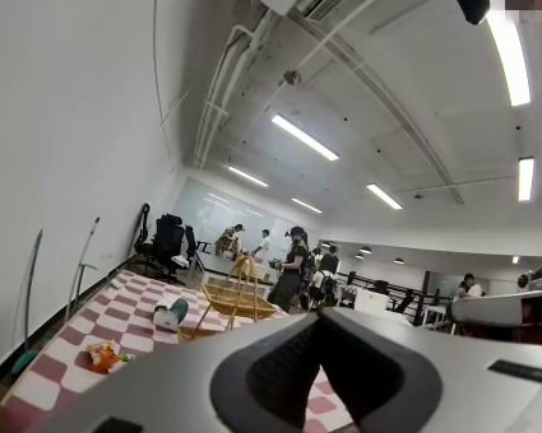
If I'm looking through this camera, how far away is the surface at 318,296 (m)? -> roughly 4.016 meters
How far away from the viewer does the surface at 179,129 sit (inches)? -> roughly 123.0 inches
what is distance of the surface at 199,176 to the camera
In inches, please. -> roughly 224.7 inches
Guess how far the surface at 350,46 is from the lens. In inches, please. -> roughly 61.7 inches
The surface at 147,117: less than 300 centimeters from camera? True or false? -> true
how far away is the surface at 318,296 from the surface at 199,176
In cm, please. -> roughly 464.8 centimeters
